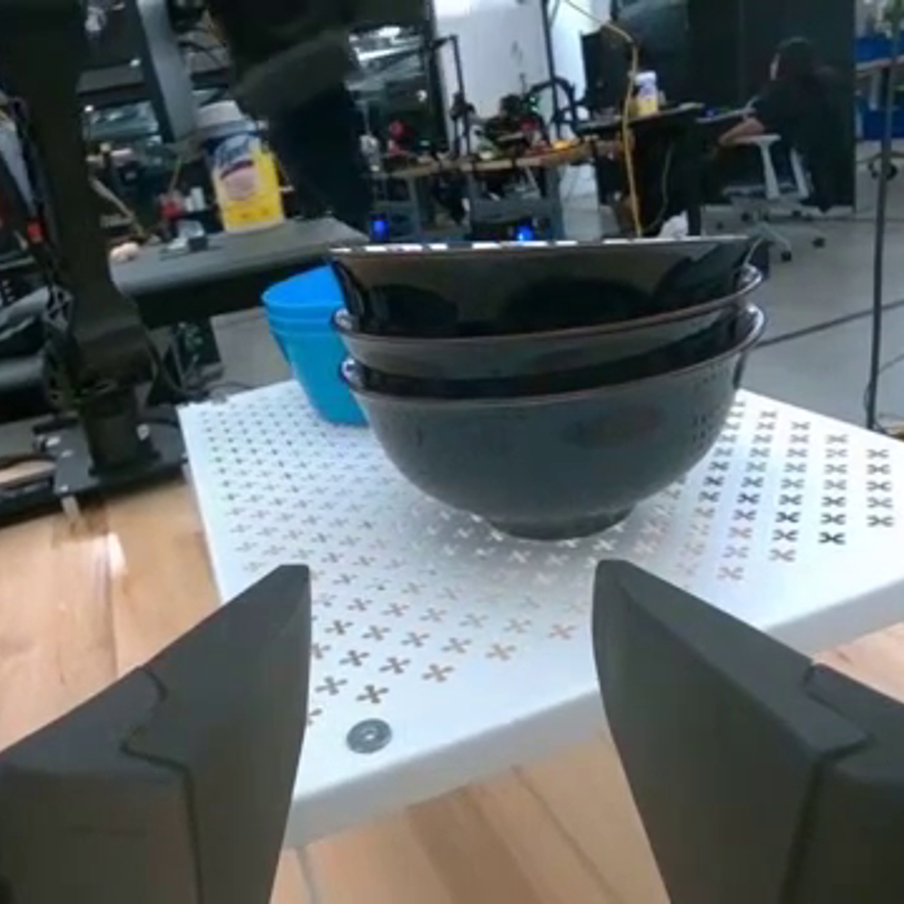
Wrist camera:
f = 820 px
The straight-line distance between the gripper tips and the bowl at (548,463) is 3.8 in.
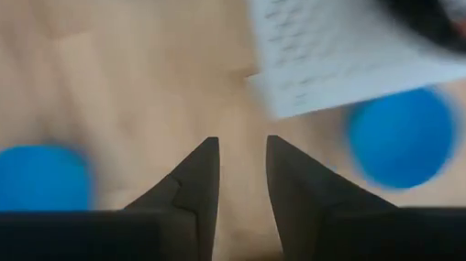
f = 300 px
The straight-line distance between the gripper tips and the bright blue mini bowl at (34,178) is 13.4 in.
